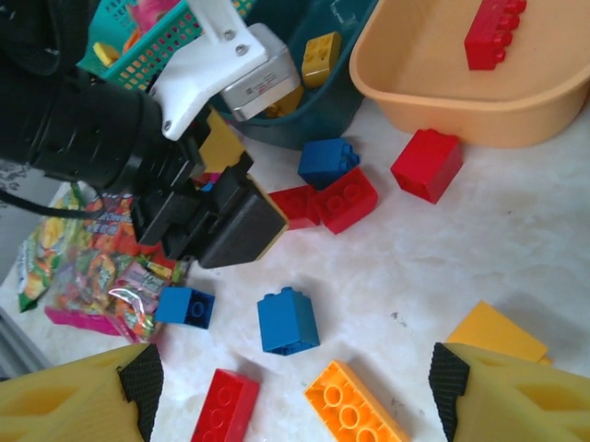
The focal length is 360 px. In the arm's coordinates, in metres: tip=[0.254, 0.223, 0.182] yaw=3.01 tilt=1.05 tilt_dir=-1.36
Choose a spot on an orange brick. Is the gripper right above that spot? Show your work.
Orange brick: at (355, 415)
Spot straight below the gripper: (435, 395)
Offset right in the picture ≈ -0.047 m
Offset up in the picture ≈ -0.010 m
Picture right, in the arm's axes = (cos(yaw), sin(yaw)) = (cos(3.01), sin(3.01)) = (-0.991, 0.131)
Picture up, in the arm's axes = (-sin(yaw), cos(yaw)) = (-0.131, -0.991)
Move = offset right × picture right + offset up × picture up = -0.047 × (-0.991, 0.131) + (-0.010) × (-0.131, -0.991) = (0.048, 0.004) m
New position = tip + move = (0.254, 0.223) + (0.048, 0.004) = (0.302, 0.227) m
Distance to move = √(0.048² + 0.004²) = 0.048 m
Lined up (within 0.02 m)? 0.048 ≥ 0.02, so no
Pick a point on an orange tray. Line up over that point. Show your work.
Orange tray: at (442, 115)
Spot straight below the gripper: (435, 395)
Offset right in the picture ≈ 0.047 m
Offset up in the picture ≈ 0.165 m
Picture right, in the arm's axes = (cos(yaw), sin(yaw)) = (cos(3.01), sin(3.01)) = (-0.991, 0.131)
Picture up, in the arm's axes = (-sin(yaw), cos(yaw)) = (-0.131, -0.991)
Move = offset right × picture right + offset up × picture up = 0.047 × (-0.991, 0.131) + 0.165 × (-0.131, -0.991) = (-0.068, -0.157) m
New position = tip + move = (0.254, 0.223) + (-0.068, -0.157) = (0.186, 0.066) m
Distance to move = √((-0.068)² + (-0.157)²) = 0.171 m
Lined up to begin with (within 0.02 m)? 0.171 ≥ 0.02, so no
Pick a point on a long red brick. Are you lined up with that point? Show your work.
Long red brick: at (493, 31)
Spot straight below the gripper: (435, 395)
Offset right in the picture ≈ 0.095 m
Offset up in the picture ≈ 0.237 m
Picture right, in the arm's axes = (cos(yaw), sin(yaw)) = (cos(3.01), sin(3.01)) = (-0.991, 0.131)
Picture up, in the arm's axes = (-sin(yaw), cos(yaw)) = (-0.131, -0.991)
Move = offset right × picture right + offset up × picture up = 0.095 × (-0.991, 0.131) + 0.237 × (-0.131, -0.991) = (-0.125, -0.222) m
New position = tip + move = (0.254, 0.223) + (-0.125, -0.222) = (0.129, 0.001) m
Distance to move = √((-0.125)² + (-0.222)²) = 0.255 m
Lined up (within 0.02 m)? 0.255 ≥ 0.02, so no
